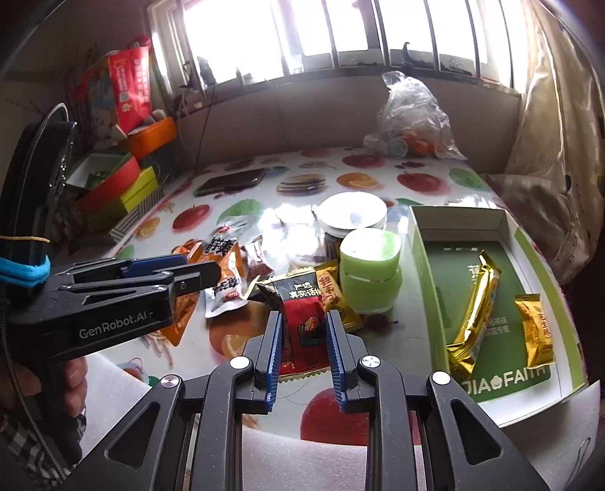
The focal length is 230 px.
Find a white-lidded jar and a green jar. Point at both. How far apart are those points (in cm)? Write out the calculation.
White-lidded jar: pixel (352, 215), depth ≈ 21.8 cm
Green jar: pixel (369, 276), depth ≈ 16.9 cm
Difference across the image ≈ 5.4 cm
Depth difference = 21.8 − 16.9 = 4.9 cm
Distance = √(difference across the image² + depth difference²) = √(5.4² + 4.9²) = 7.3 cm
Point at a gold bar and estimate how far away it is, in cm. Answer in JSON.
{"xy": [475, 314], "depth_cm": 14.9}
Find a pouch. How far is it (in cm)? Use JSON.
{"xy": [225, 261], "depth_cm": 17.0}
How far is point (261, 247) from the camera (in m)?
0.285
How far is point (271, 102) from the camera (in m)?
0.546
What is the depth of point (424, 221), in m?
0.255
